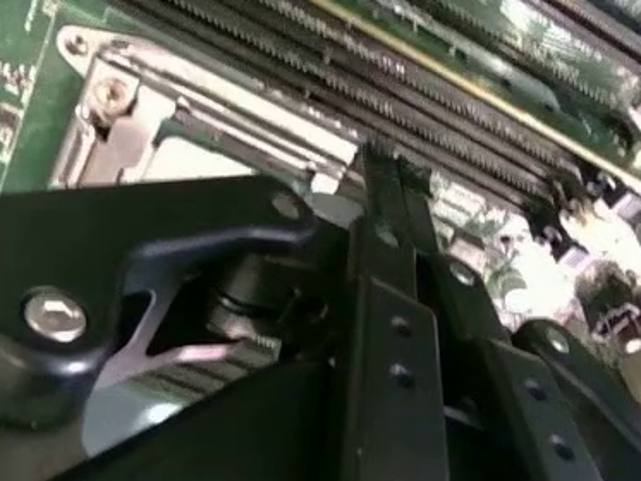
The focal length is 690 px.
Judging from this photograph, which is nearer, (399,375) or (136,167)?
(399,375)

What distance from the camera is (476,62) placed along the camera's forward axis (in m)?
0.141

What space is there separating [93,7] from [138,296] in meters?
0.093

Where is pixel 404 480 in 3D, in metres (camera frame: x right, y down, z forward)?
(0.008, 0.024, 0.067)

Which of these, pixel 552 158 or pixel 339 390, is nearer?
pixel 339 390

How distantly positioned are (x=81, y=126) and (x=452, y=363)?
116 millimetres

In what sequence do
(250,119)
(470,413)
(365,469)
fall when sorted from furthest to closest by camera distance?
1. (250,119)
2. (470,413)
3. (365,469)

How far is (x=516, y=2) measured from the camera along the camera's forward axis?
152 millimetres

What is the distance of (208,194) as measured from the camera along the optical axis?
0.106 metres

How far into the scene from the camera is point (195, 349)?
106 millimetres

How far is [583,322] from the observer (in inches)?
8.50

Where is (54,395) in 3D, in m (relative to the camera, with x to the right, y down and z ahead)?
(-0.027, 0.016, 0.070)

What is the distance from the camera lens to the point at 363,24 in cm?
12.5

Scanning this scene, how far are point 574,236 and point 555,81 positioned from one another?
0.131 feet

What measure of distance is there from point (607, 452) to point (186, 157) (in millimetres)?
119

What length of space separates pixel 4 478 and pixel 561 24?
5.35 inches

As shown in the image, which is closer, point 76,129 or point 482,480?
point 482,480

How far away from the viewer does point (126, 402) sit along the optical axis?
24.4cm

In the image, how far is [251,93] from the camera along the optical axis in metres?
0.169

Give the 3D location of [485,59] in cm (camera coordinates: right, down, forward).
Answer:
(3.5, -3.9, 14.5)

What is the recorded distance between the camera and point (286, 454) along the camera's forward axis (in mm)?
73

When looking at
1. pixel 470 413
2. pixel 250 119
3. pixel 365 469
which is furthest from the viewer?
pixel 250 119
